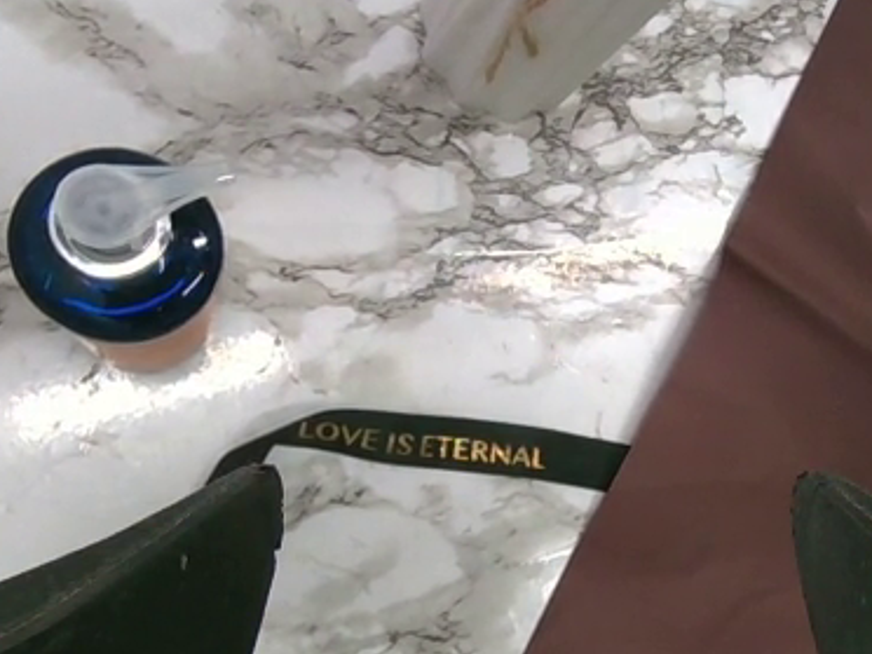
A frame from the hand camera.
### In this picture, how far from the camera is the black ribbon @ (373,434)?
1. 32.4 inches
2. 16.0 inches
3. 65.7 inches
4. 7.9 inches
2

### How far do I shift left or right to line up with the black ribbon @ (373,434)?
1. left 3.2 inches
2. right 3.2 inches
1

